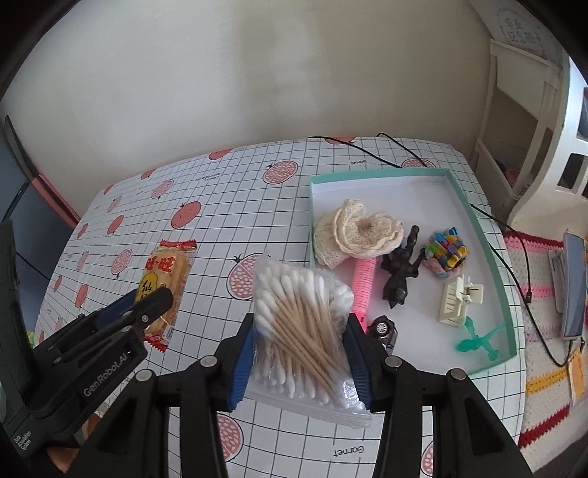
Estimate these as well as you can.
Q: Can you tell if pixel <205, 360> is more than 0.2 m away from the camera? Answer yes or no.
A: No
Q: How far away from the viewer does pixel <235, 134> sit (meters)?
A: 0.527
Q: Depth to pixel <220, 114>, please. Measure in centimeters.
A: 47.6
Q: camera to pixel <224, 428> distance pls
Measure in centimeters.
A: 19.1
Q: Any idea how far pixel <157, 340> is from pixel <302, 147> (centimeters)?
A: 42.5
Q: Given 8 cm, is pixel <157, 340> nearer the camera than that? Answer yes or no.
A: No
